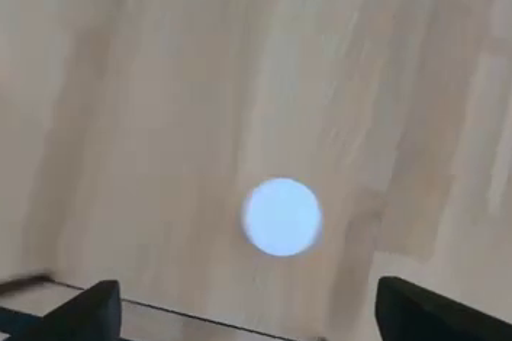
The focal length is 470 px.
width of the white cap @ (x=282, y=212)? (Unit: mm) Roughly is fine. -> 46
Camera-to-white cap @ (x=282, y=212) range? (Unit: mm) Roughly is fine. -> 277
